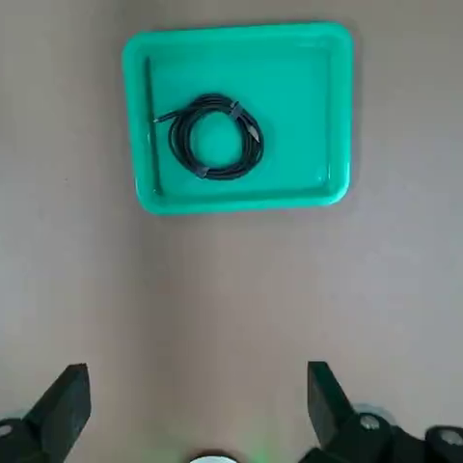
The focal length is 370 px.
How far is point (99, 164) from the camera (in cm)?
59.8
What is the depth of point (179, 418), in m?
0.710
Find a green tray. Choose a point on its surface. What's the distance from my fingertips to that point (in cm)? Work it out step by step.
Where the fingertips would meet: at (201, 364), depth ≈ 15.6 cm
Green tray: at (332, 126), depth ≈ 57.9 cm
Forward = object depth − fingertip depth = 57.9 − 15.6 = 42.3 cm
Right of the fingertips ≈ 18.0 cm
Down from the fingertips ≈ -22.0 cm
Distance = √(forward² + right² + down²) = √(42.3² + 18.0² + (-22.0)²) = 51.0 cm
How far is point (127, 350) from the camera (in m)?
0.676
